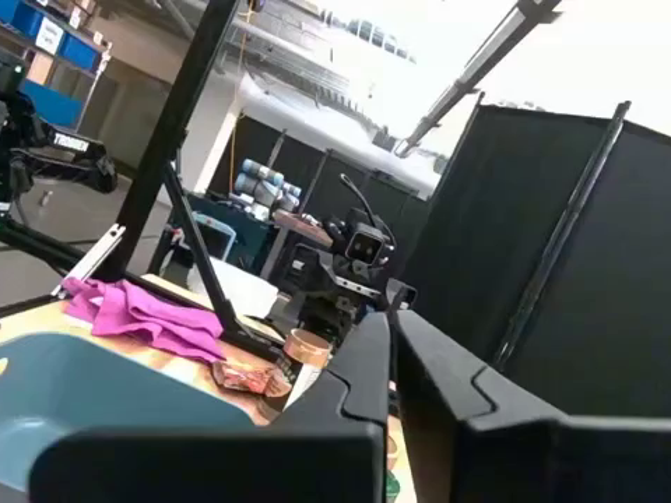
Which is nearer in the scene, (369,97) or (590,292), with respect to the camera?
(590,292)

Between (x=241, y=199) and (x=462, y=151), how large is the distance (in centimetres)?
160.6

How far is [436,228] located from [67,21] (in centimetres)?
357.1

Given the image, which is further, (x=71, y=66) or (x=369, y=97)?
(x=369, y=97)

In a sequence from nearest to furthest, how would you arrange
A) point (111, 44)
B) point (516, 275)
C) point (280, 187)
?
point (516, 275) < point (280, 187) < point (111, 44)

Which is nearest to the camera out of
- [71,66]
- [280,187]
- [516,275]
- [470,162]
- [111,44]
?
[516,275]

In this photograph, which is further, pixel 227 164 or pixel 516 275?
pixel 227 164

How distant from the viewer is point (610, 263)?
1258 millimetres

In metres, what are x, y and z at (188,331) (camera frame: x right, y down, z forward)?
(-0.216, 0.118, 0.667)

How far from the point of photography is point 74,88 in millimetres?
3906

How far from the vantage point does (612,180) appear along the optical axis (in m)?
1.246

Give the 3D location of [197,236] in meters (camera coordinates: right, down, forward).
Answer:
(-0.229, -0.024, 0.758)

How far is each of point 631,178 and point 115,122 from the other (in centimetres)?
436.7

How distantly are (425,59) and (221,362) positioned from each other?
144.47 inches

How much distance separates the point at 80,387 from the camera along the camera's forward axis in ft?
1.287

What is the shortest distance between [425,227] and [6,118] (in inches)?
51.78

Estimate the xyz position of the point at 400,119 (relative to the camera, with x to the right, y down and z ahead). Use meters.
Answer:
(0.637, -1.291, 4.427)

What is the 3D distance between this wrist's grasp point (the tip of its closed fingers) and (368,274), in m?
0.526

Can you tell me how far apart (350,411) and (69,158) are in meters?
0.944

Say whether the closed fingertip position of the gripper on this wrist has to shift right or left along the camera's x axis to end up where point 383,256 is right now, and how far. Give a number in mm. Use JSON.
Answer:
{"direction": "right", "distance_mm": 57}

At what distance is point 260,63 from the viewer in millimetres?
4561

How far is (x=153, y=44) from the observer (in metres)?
4.353

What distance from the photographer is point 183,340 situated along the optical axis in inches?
25.72

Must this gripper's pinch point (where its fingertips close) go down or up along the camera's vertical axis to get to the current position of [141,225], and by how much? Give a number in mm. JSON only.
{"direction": "up", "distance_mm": 62}

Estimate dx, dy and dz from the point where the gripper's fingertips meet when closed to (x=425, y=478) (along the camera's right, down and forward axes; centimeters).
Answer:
(0.3, 1.8, -3.5)

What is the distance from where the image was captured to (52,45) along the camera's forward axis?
3534 millimetres

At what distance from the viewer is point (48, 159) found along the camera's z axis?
0.791 m
